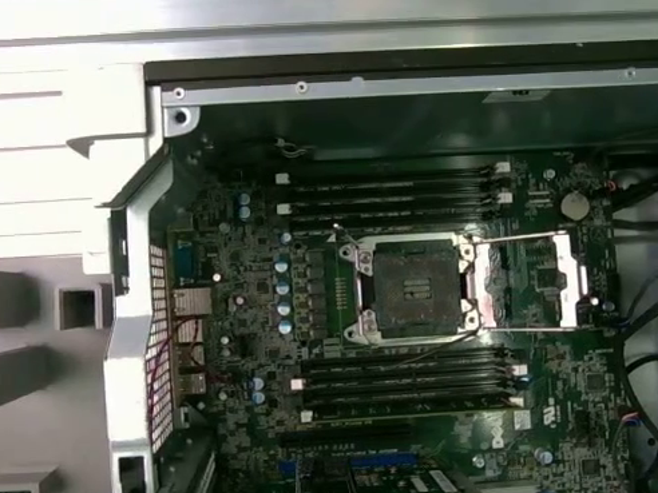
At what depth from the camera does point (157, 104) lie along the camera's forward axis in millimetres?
214

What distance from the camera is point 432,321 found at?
14.38 inches

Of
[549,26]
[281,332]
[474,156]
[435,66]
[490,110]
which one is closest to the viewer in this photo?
[435,66]

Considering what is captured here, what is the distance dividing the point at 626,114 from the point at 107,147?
10.27 inches

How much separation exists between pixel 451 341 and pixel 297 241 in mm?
125

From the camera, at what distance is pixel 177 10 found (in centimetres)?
38.8

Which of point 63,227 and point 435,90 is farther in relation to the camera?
point 63,227

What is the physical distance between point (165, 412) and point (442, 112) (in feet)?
0.718

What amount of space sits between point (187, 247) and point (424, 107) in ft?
0.582

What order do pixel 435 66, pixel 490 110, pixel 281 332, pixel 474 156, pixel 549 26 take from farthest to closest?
pixel 549 26, pixel 474 156, pixel 281 332, pixel 490 110, pixel 435 66

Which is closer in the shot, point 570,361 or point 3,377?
point 3,377

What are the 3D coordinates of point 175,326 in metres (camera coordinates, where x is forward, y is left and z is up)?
(0.323, 0.095, -0.050)

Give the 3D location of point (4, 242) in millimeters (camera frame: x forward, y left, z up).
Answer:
(365, 234, 3)

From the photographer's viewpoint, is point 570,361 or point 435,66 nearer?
point 435,66

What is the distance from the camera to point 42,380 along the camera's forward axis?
348 mm

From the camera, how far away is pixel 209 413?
0.348m

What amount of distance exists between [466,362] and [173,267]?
0.676ft

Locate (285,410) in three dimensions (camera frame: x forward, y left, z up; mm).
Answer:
(353, 29, -111)

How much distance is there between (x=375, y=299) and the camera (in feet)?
1.190

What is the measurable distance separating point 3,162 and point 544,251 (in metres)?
0.391

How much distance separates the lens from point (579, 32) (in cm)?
40.8

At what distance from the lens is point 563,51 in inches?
9.00

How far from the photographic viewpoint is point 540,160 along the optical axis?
385 mm
